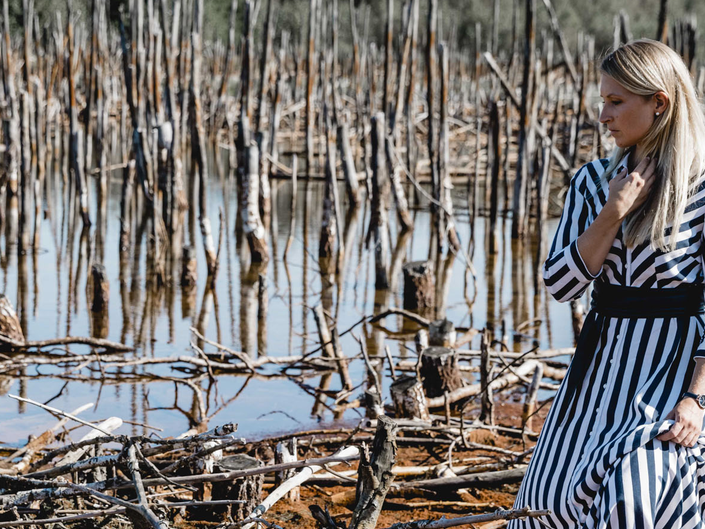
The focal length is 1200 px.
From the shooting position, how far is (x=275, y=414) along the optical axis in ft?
20.4

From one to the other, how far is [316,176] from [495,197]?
798 cm

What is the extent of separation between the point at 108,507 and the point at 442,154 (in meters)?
7.18

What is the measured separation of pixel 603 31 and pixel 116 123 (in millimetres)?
21981

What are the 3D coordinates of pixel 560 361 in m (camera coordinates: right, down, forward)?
(1.20, 0.56, 6.99)

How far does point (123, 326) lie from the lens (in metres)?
8.45

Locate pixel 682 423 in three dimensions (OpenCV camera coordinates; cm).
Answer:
(72, 35, 267)

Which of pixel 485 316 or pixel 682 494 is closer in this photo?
pixel 682 494

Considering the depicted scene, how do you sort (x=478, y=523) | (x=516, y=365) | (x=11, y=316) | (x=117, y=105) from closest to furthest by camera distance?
(x=478, y=523) → (x=516, y=365) → (x=11, y=316) → (x=117, y=105)

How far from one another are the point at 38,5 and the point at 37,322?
24.4m

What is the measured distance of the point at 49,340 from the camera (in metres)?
6.77

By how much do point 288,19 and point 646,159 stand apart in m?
34.9

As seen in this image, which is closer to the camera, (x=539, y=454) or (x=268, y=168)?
(x=539, y=454)

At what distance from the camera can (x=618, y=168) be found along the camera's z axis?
2830mm

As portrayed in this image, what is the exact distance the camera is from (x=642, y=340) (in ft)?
9.15

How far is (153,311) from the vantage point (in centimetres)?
906

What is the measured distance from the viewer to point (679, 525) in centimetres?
274

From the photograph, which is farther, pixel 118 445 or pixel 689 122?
pixel 118 445

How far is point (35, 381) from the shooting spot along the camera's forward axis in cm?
681

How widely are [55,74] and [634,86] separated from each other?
51.3 feet

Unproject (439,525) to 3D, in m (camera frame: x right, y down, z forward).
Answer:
(0.21, 0.62, 2.84)

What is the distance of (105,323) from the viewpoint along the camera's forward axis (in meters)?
8.48

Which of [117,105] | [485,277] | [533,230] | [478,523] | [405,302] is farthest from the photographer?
[117,105]
